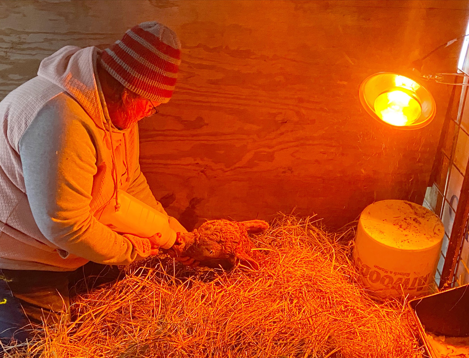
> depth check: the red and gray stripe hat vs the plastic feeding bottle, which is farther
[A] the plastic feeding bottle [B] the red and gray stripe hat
[A]
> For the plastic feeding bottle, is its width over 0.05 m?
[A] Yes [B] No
[A]
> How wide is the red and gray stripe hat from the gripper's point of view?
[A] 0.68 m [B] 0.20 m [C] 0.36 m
[B]
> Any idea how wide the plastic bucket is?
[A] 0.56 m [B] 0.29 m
[B]
